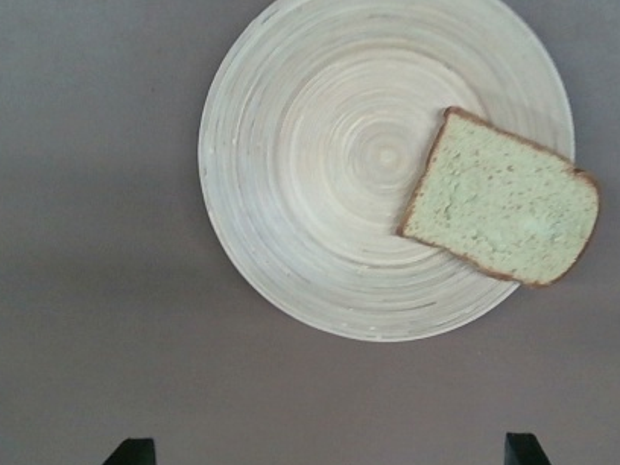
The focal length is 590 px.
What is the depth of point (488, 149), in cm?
46.6
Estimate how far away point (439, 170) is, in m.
0.482
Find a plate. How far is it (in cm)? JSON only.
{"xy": [330, 94], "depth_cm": 49.0}
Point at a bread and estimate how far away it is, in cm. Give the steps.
Position in the image: (496, 201)
Edge pixels: (425, 169), (588, 241)
Apparent size = sqrt((588 - 425)^2 + (241 - 169)^2) = 178 px
Physical size ≈ 14.0 cm
Depth = focal length * physical size / apparent size = 590 * 14.0 / 178 = 46.4 cm
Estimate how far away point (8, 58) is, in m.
0.487
